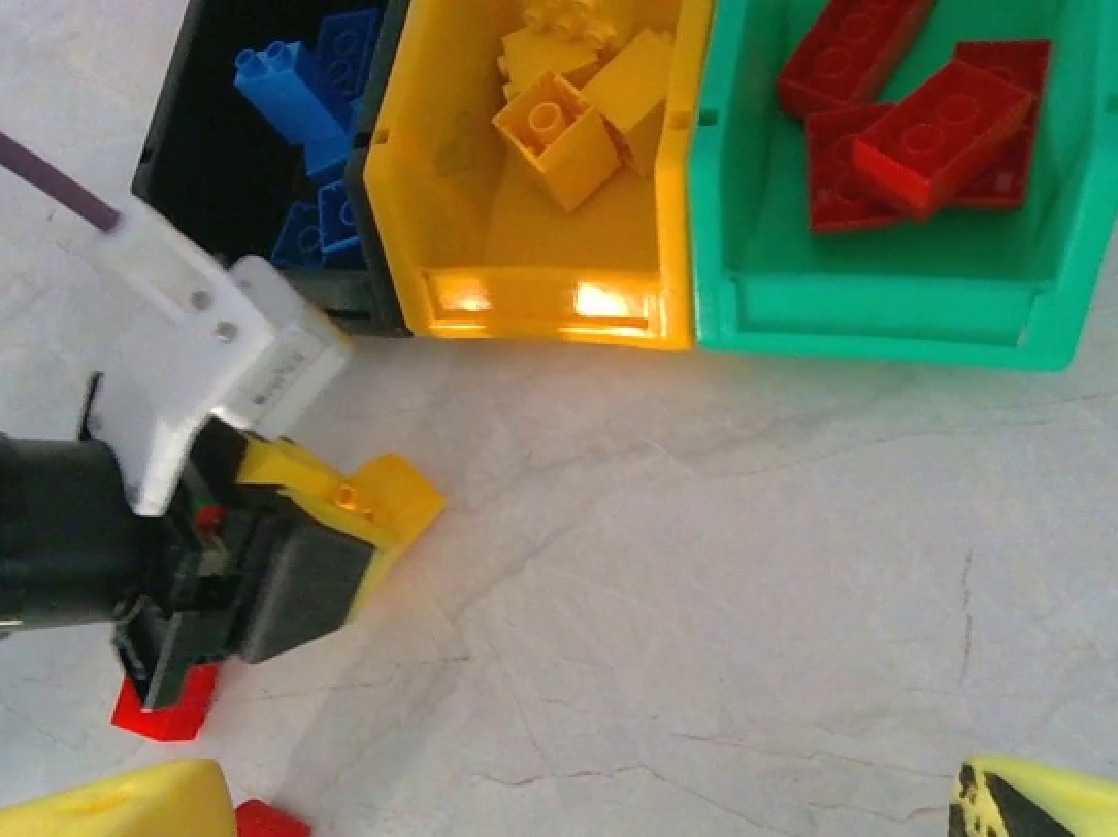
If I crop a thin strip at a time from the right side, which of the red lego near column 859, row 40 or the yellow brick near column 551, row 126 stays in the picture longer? the yellow brick
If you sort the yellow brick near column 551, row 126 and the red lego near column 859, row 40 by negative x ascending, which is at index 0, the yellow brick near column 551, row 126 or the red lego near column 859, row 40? the red lego
